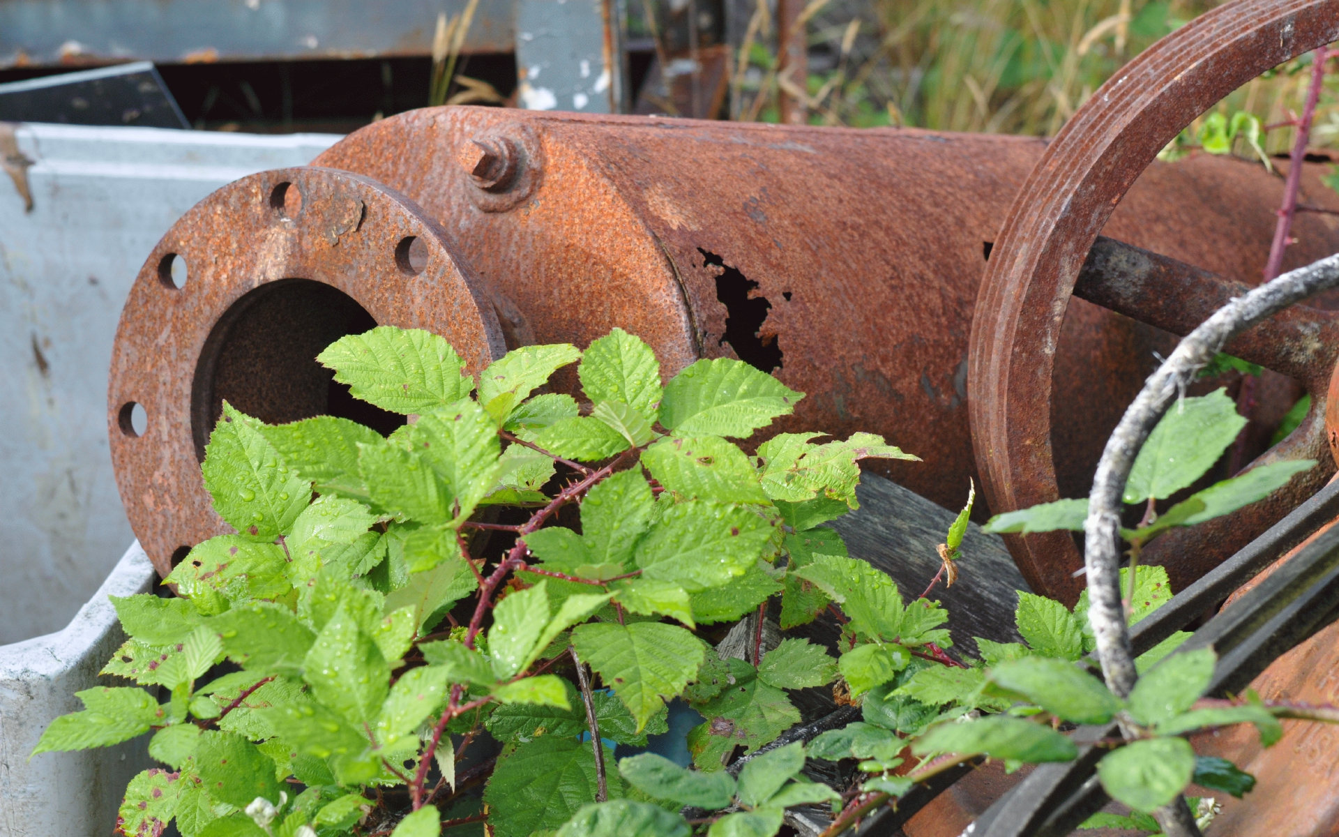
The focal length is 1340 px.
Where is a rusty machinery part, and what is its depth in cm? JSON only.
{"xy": [272, 326], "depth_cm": 87.9}
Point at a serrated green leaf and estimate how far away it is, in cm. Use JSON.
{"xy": [998, 739], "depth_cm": 47.9}
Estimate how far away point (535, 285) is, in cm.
77.0
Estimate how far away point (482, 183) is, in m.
0.773
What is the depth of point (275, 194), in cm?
79.9
